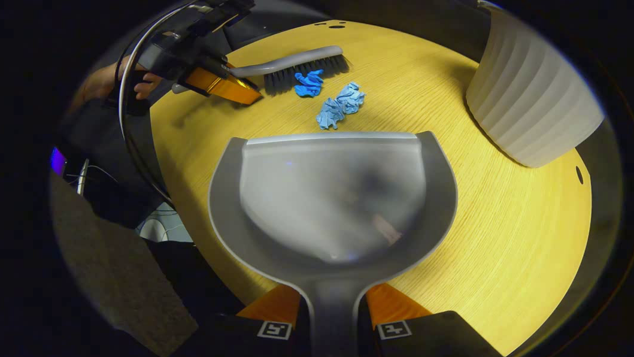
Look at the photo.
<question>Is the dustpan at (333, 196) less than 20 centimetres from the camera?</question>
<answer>Yep</answer>
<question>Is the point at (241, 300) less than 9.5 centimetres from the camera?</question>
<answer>Nope</answer>
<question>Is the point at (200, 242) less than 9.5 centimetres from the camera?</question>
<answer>Nope</answer>
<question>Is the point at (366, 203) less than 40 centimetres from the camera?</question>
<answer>Yep</answer>
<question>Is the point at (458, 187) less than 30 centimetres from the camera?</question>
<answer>Yep</answer>
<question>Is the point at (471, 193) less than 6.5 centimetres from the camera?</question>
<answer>Nope</answer>
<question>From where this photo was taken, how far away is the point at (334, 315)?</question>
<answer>About 8.2 centimetres</answer>
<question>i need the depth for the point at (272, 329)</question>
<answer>About 5.9 centimetres</answer>
